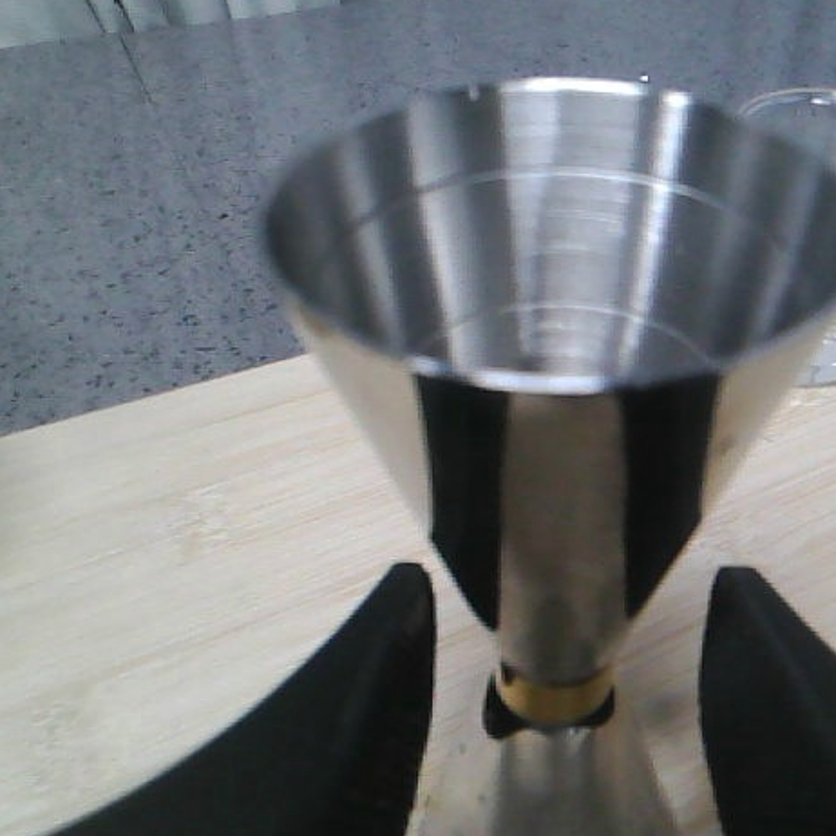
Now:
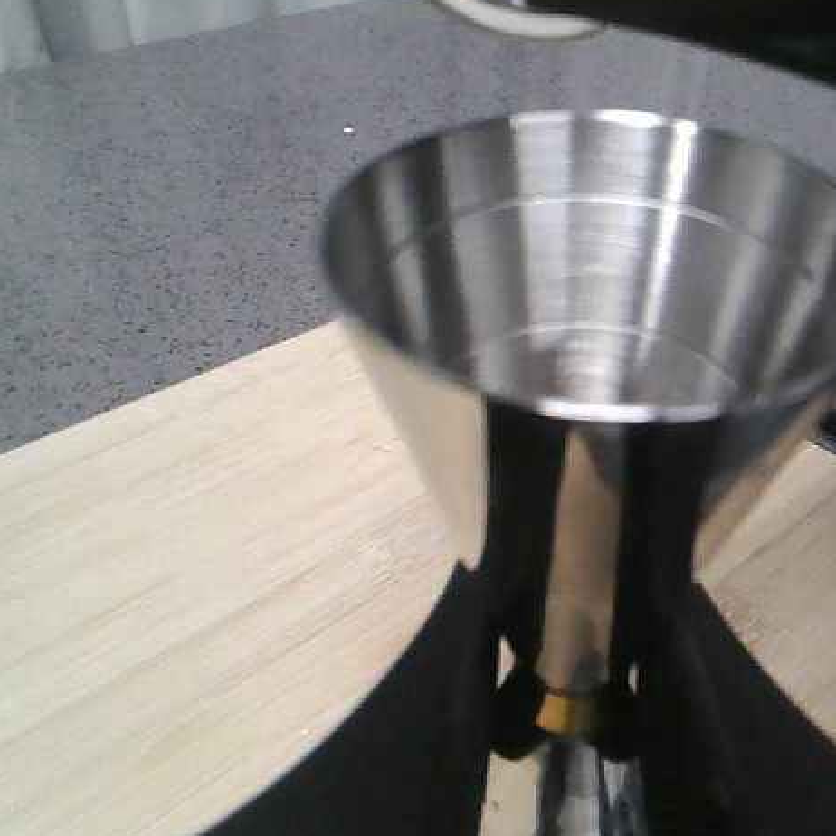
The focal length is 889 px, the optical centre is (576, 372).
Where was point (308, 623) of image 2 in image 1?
hidden
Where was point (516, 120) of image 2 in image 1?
moved
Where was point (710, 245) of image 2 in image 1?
moved
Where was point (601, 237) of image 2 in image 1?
moved
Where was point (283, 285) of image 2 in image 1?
hidden
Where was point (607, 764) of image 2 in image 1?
on the gripper
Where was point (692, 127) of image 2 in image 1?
moved
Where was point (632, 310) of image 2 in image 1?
moved
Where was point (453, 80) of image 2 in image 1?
[759, 35]
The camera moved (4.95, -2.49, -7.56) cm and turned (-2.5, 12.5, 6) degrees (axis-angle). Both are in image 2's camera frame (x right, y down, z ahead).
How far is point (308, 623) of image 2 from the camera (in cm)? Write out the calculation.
Same point in image 1: hidden, so can't triangulate
Estimated depth ≈ 24.8 cm
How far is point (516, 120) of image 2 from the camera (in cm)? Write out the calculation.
Same point in image 1: it moved, so can't triangulate
Estimated depth ≈ 10.1 cm
